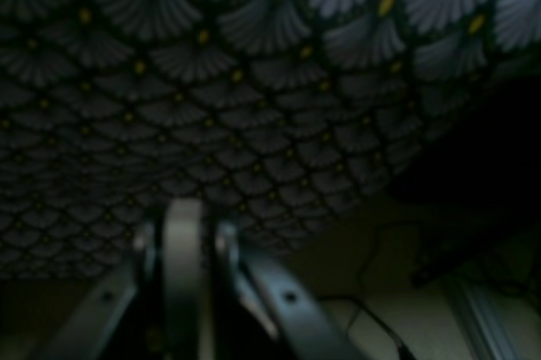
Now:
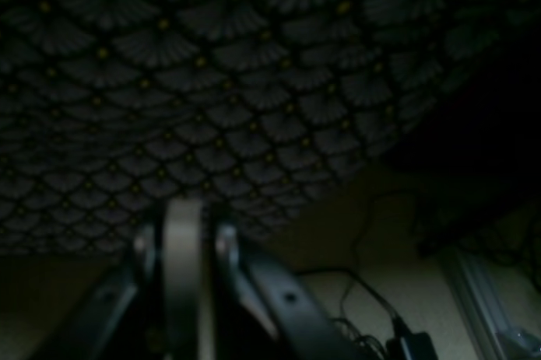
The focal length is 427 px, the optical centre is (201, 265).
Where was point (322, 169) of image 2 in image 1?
[320, 206]
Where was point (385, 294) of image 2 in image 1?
[391, 323]
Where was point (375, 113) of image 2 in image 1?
[366, 158]
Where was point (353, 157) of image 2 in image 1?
[348, 195]
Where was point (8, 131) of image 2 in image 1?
[43, 172]
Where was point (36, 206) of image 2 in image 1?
[59, 235]
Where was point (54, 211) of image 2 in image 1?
[75, 239]
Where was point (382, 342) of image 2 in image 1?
out of view
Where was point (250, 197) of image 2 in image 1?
[254, 230]
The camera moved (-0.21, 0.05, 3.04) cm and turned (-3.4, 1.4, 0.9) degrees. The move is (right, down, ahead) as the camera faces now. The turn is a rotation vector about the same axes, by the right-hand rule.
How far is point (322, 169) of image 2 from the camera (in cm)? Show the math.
Match in image 1: (320, 206)
Lens distortion: small
With the camera's turn undone = (320, 206) rotated by (3.4, -1.4, -0.9) degrees = (309, 179)
Parallax in x = 309 - 322 = -13 px
Pixels from centre = 309 - 201 = 108 px
Depth = (focal length * move right - pixels from centre * move ahead) / parallax = (427 * (-0.21) - 108 * 3.04) / (-13) = (-89.67 - 328.32) / (-13) = -417.99 / (-13) = 32.2 cm
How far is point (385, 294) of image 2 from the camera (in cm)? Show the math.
Match in image 1: (391, 323)
Lens distortion: small
With the camera's turn undone = (391, 323) rotated by (3.4, -1.4, -0.9) degrees = (378, 294)
Parallax in x = 378 - 385 = -7 px, too small to triangulate
Depth: about 92.5 cm
